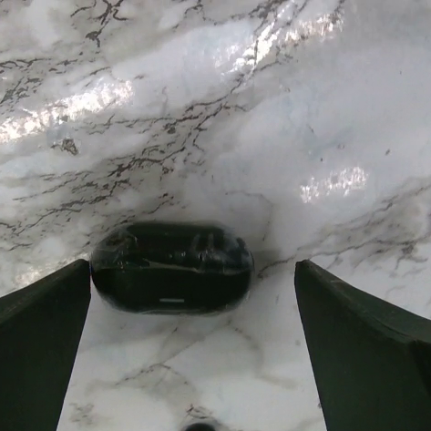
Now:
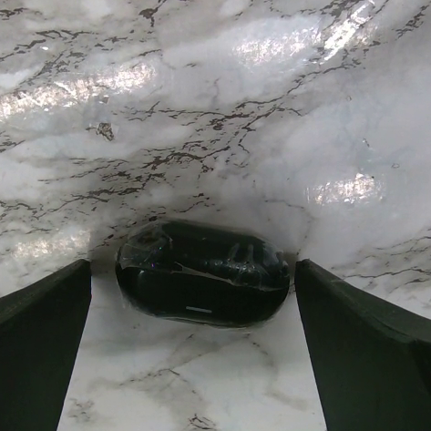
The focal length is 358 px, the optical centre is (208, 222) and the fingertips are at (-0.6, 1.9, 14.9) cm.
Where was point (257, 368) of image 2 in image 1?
[243, 353]
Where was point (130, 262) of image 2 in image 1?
[101, 265]
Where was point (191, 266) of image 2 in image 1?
[157, 260]
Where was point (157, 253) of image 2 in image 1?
[124, 253]
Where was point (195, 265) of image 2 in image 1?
[161, 259]
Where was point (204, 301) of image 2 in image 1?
[175, 291]
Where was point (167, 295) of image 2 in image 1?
[143, 290]
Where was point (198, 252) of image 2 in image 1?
[162, 247]
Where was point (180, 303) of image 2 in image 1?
[154, 297]
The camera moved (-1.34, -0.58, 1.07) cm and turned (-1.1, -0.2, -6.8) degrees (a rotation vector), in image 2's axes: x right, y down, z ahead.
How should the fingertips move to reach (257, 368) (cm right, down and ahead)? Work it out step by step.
In image 1: (243, 353)
Lens distortion: small
Corrected for the turn = (243, 353) rotated by (1.1, 0.2, 6.8) degrees = (229, 349)
Disparity in x = 229 - 257 = -28 px
Pixels from centre = 229 - 208 = 21 px
Depth = (focal length * move right - pixels from centre * move ahead) / disparity = (358 * (-1.34) - 21 * 1.07) / (-28) = (-479.72 - 22.47) / (-28) = -502.19 / (-28) = 17.9 cm
Right of the camera = (x - centre x) * depth / focal length = (257 - 208) * 17.9 / 358 = 2.4 cm
Down from the camera = (y - centre y) * depth / focal length = (368 - 222) * 17.9 / 358 = 7.3 cm
From the fingertips = (right, down, depth) - fingertips = (2.4, 7.3, 17.9) - (-0.6, 1.9, 14.9) = (3.0, 5.4, 3.0) cm
Is that point where the fingertips would close? no
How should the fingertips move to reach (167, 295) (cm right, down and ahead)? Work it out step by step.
In image 1: (143, 290)
Lens distortion: small
Corrected for the turn = (143, 290) rotated by (1.1, 0.2, 6.8) degrees = (137, 275)
Disparity in x = 137 - 167 = -30 px
Pixels from centre = 137 - 208 = -71 px
Depth = (focal length * move right - pixels from centre * move ahead) / disparity = (358 * (-1.34) - (-71) * 1.07) / (-30) = (-479.72 - (-75.97)) / (-30) = -403.75 / (-30) = 13.5 cm
Right of the camera = (x - centre x) * depth / focal length = (167 - 208) * 13.5 / 358 = -1.5 cm
Down from the camera = (y - centre y) * depth / focal length = (295 - 222) * 13.5 / 358 = 2.8 cm
From the fingertips = (right, down, depth) - fingertips = (-1.5, 2.8, 13.5) - (-0.6, 1.9, 14.9) = (-0.9, 0.9, -1.4) cm
Is that point where the fingertips would close? yes
